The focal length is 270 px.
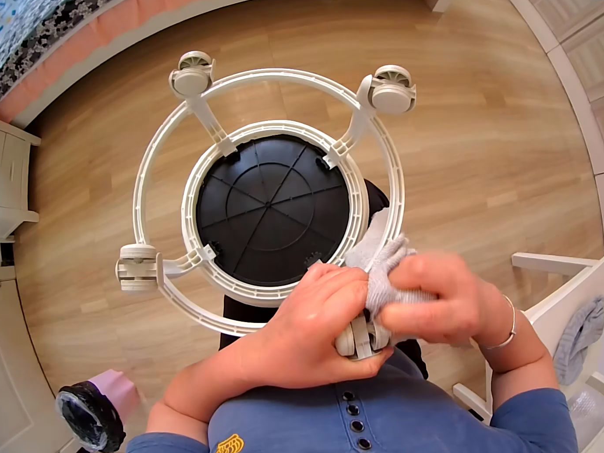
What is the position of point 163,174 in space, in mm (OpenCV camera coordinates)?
(-601, -228, 1041)

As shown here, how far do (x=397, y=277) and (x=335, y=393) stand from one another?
12.4 centimetres

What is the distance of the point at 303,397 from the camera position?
199 millimetres

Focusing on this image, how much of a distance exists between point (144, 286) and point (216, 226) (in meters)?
0.163

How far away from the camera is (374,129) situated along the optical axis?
25.6 centimetres

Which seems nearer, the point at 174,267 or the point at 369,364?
the point at 369,364

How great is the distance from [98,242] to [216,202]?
0.819 metres

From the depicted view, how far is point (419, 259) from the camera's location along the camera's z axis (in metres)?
0.158

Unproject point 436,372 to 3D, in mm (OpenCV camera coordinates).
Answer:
(534, 590, 867)

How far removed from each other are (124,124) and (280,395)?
1117 mm

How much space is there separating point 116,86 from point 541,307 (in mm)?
1810

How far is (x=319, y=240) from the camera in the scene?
0.332 meters

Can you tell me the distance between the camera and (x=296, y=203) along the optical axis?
1.110 ft

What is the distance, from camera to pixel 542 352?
197 millimetres

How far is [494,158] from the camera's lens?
84.6cm

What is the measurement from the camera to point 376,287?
165 millimetres

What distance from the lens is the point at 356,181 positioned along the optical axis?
1.099 ft

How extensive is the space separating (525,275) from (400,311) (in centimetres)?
115.7

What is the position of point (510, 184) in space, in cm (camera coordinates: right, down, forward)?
(83.2, -18.4, 83.5)
